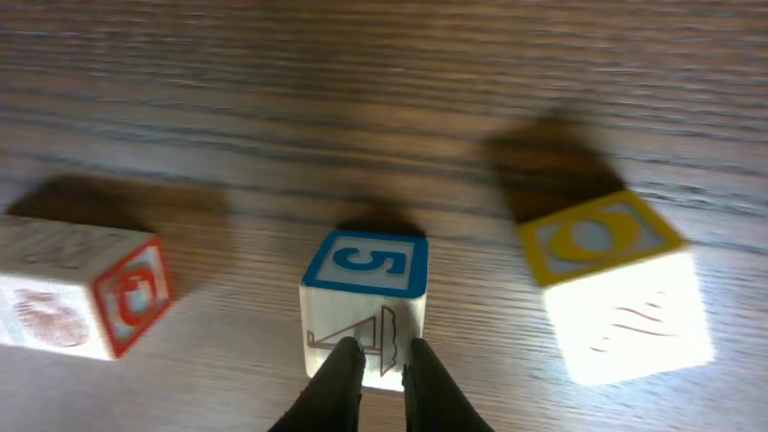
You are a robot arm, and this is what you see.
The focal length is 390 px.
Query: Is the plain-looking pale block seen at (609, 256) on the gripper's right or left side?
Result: Right.
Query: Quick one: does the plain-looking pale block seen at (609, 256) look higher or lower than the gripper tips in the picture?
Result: Higher.
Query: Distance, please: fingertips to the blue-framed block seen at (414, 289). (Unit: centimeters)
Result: 1.9 centimeters.
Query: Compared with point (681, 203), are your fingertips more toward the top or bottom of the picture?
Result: Bottom.
